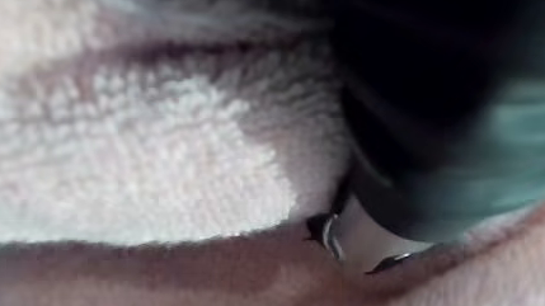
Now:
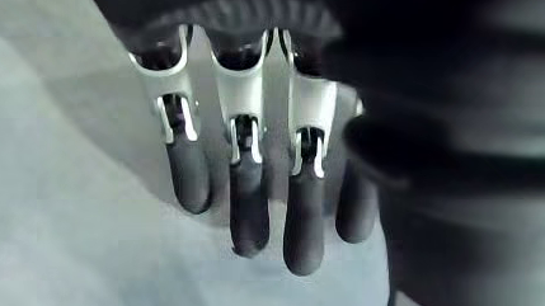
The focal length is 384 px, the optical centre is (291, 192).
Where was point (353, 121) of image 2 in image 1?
on the gripper
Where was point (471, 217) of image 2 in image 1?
on the gripper
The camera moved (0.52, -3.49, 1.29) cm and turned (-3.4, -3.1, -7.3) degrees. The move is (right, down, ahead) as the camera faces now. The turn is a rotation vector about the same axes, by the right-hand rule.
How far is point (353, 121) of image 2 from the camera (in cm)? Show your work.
Match in image 1: it moves with the camera, so can't triangulate
Depth by eye ≈ 6.6 cm
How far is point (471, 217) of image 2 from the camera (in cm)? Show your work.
Match in image 1: it moves with the camera, so can't triangulate
Depth by eye ≈ 5.2 cm
